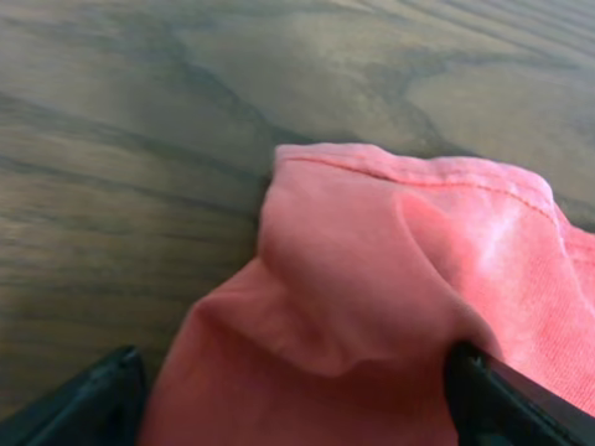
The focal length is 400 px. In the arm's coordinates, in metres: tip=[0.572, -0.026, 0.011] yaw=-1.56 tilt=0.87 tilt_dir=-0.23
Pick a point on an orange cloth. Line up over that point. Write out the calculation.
Orange cloth: at (368, 233)
Where the gripper would land: (281, 366)
Gap right in the picture ~ 0.021 m
Gap up in the picture ~ 0.035 m
Picture right, in the arm's axes = (cos(yaw), sin(yaw)) = (cos(-1.56), sin(-1.56)) = (0.011, -1.000)
Picture up, in the arm's axes = (-sin(yaw), cos(yaw)) = (1.000, 0.011)
Move = gap right * picture right + gap up * picture up = 0.021 * (0.011, -1.000) + 0.035 * (1.000, 0.011) = (0.035, -0.021) m
Goal = tip + move = (0.572, -0.026) + (0.035, -0.021) = (0.607, -0.047) m
Length of the move = sqrt(0.035**2 + (-0.021)**2) = 0.041 m
Already lined up (within 0.02 m)? 0.041 >= 0.02, so no
